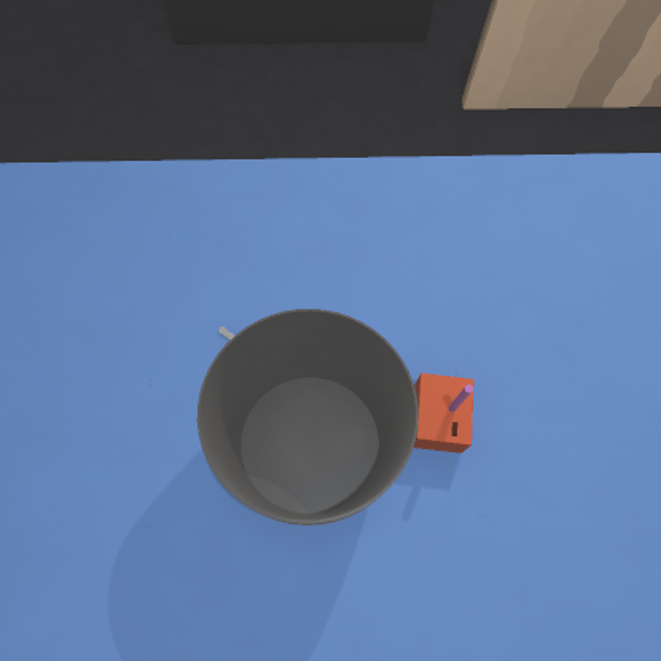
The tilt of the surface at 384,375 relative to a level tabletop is 85 deg.
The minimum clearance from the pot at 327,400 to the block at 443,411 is 21 mm.
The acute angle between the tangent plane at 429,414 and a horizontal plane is 0 deg.
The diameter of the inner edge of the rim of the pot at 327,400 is 165 mm.
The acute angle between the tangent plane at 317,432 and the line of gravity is 90 deg.
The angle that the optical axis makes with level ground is 67 deg.
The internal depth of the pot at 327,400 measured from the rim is 125 mm.
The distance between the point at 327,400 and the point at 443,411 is 115 mm.
